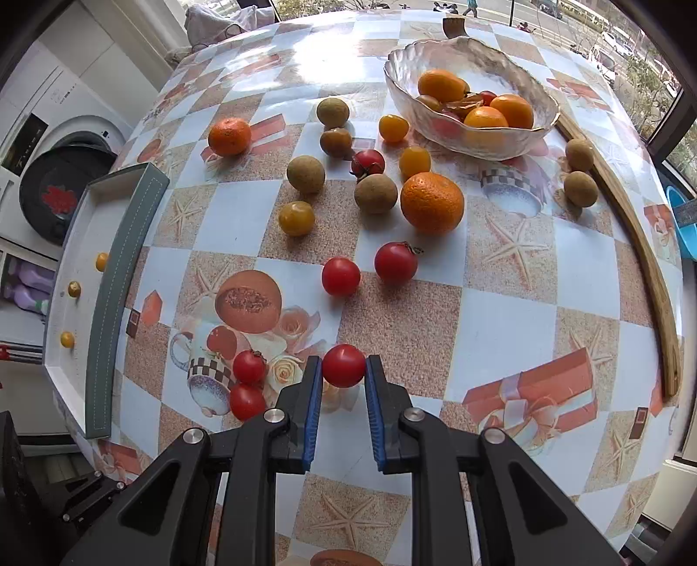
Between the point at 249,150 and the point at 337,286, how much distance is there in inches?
6.32

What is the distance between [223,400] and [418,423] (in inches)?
5.47

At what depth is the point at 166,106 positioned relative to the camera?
289 millimetres

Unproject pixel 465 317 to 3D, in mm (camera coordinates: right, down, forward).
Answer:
(70, 11, 139)

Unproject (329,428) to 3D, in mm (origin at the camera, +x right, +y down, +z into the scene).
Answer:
(-7, 76, 142)

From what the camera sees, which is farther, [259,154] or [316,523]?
[259,154]

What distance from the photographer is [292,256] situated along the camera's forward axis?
0.558ft

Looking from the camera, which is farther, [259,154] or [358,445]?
[259,154]

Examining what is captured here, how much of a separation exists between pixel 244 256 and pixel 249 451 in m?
0.144

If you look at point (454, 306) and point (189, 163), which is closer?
point (454, 306)

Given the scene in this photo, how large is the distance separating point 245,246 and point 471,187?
0.535ft

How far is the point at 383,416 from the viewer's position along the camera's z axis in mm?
81

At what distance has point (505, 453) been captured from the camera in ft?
0.184

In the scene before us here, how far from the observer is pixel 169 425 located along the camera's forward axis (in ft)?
0.543

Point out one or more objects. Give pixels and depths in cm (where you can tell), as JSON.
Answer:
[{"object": "wooden strip", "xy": [645, 261]}, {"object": "washing machine", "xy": [57, 174]}, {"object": "lone orange", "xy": [230, 136], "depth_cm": 18.0}, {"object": "red cherry tomato", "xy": [343, 365], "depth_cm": 11.4}, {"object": "glass bowl", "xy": [514, 144]}]

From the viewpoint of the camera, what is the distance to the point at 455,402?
0.130 metres

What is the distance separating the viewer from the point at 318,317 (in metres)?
0.158

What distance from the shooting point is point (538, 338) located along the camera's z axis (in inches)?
4.97
